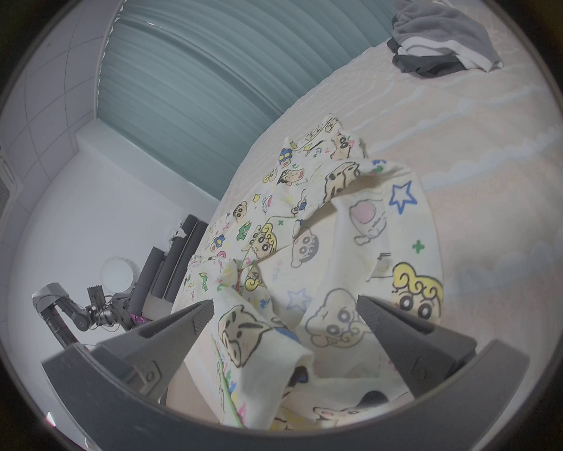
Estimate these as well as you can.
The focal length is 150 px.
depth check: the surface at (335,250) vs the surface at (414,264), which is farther That would be the surface at (335,250).
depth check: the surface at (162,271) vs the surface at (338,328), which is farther That would be the surface at (162,271).
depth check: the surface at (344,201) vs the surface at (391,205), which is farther That would be the surface at (344,201).
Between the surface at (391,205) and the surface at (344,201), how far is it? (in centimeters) Just about 3.9 cm.
